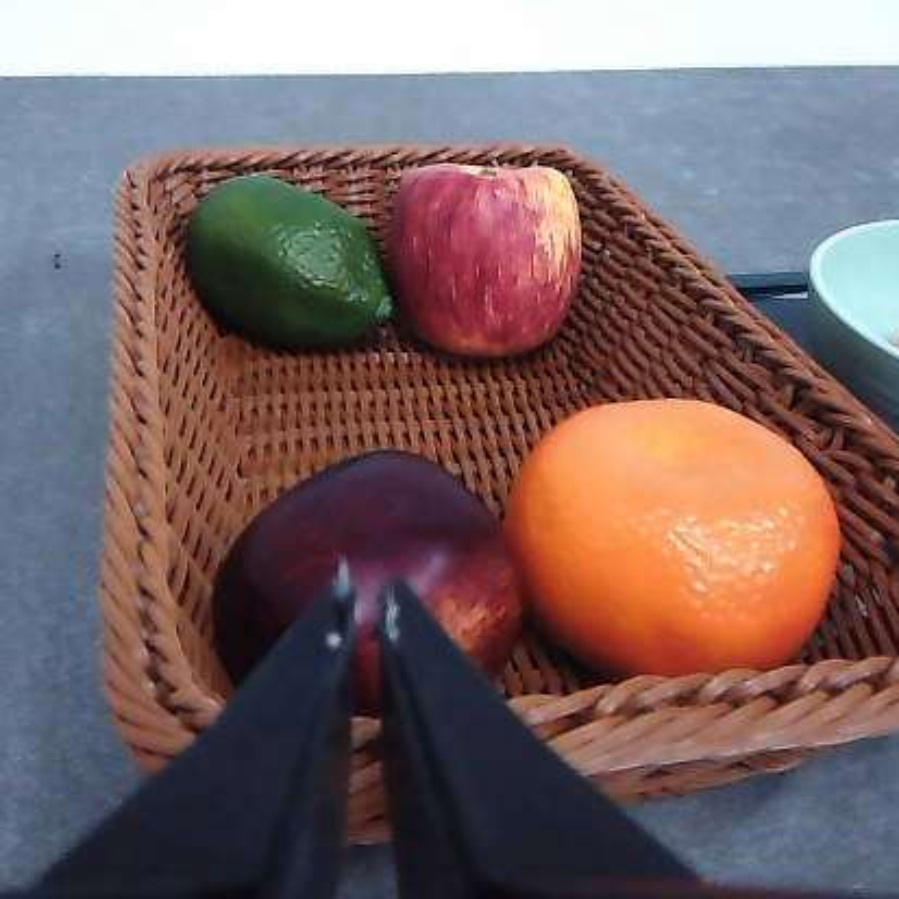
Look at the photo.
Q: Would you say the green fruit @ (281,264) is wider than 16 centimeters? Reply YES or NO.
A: NO
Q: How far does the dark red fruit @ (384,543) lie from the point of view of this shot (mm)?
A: approx. 202 millimeters
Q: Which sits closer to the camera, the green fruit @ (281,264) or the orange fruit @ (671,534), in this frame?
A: the orange fruit
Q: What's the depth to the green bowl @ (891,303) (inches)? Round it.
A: approx. 15 inches
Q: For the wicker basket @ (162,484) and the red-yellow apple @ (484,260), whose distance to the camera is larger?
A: the red-yellow apple
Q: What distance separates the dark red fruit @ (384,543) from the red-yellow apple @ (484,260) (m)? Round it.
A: approx. 0.16 meters
